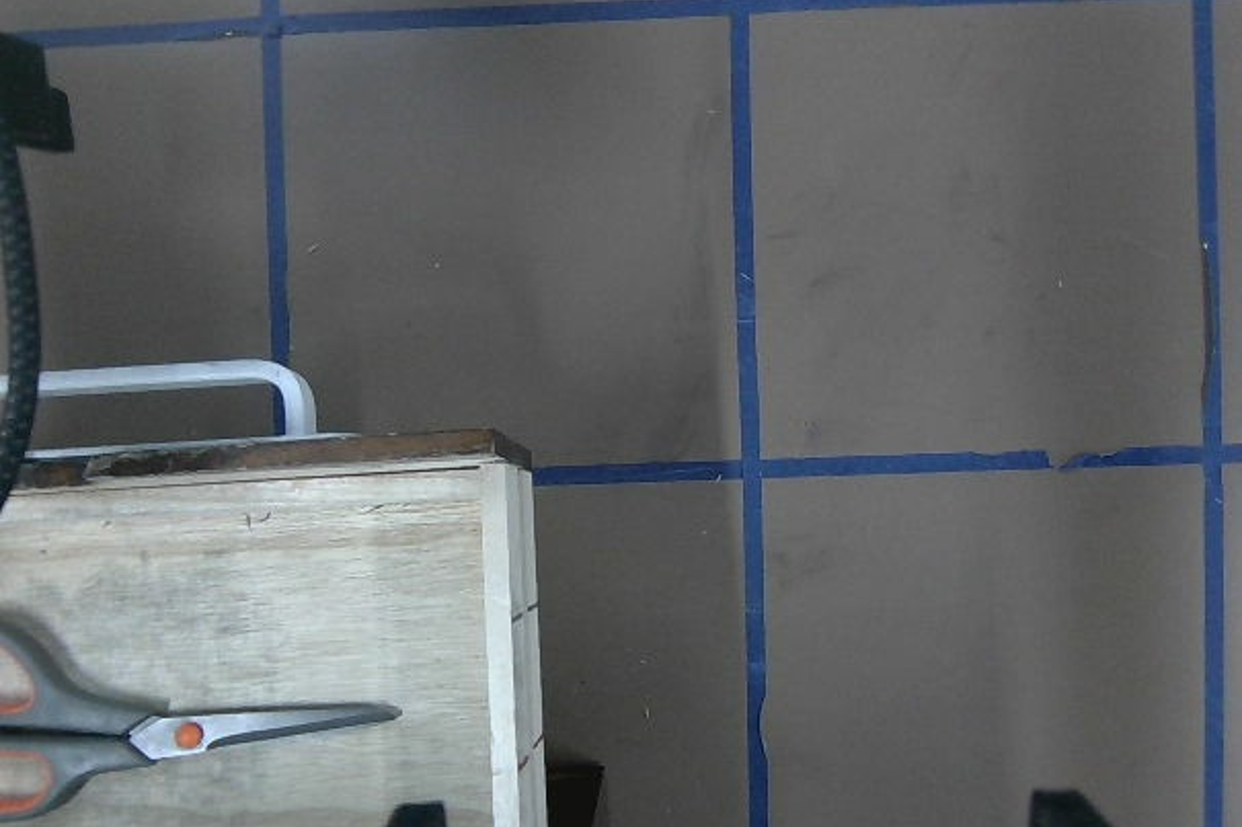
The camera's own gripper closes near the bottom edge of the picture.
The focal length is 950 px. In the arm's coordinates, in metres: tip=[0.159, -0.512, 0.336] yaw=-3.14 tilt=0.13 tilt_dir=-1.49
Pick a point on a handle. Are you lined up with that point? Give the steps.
Handle: pixel (44, 766)
Going straight down, the gripper lands at: (698, 602)
Gap right in the image ≈ -0.258 m
Gap up in the image ≈ -0.047 m
Image right, in the arm's axes = (cos(yaw), sin(yaw)) = (cos(-3.14), sin(-3.14)) = (-1.000, -0.002)
Image up, in the arm's axes = (-sin(yaw), cos(yaw)) = (0.002, -1.000)
Move = gap right × image right + gap up × image up = -0.258 × (-1.000, -0.002) + (-0.047) × (0.002, -1.000) = (0.258, 0.048) m
Goal = tip + move = (0.159, -0.512) + (0.258, 0.048) = (0.417, -0.464) m
Distance to move = √(0.258² + 0.048²) = 0.262 m
Lined up (within 0.02 m)? 0.262 ≥ 0.02, so no
